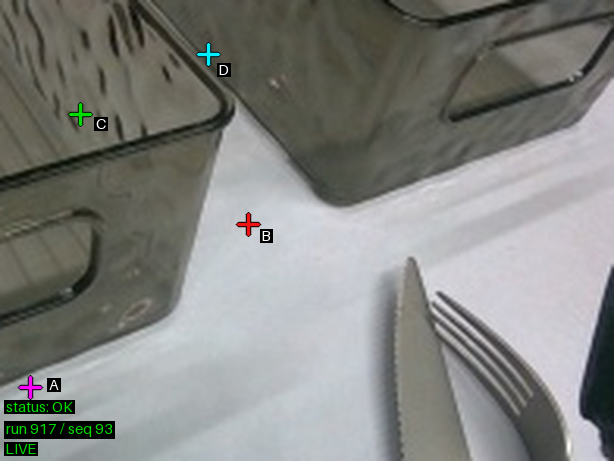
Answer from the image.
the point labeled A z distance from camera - 17.4cm
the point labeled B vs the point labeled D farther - the point labeled D
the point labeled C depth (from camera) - 22.4cm
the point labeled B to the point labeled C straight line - 6.9cm
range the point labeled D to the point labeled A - 16.5cm
